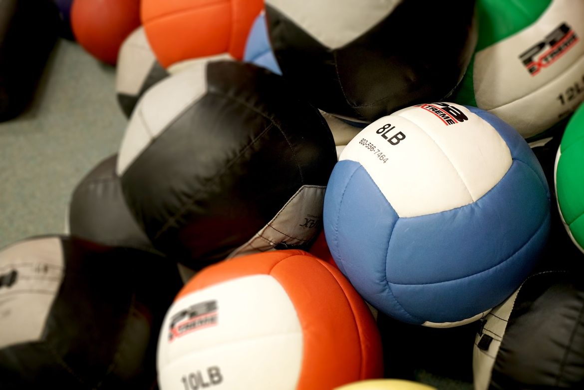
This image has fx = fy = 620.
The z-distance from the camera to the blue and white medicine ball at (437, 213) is 0.591 m.
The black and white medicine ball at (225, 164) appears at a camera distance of 0.629 m.
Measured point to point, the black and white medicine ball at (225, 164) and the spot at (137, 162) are 0.102 m apart.
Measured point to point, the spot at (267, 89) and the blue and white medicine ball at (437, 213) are 0.231 m apart.
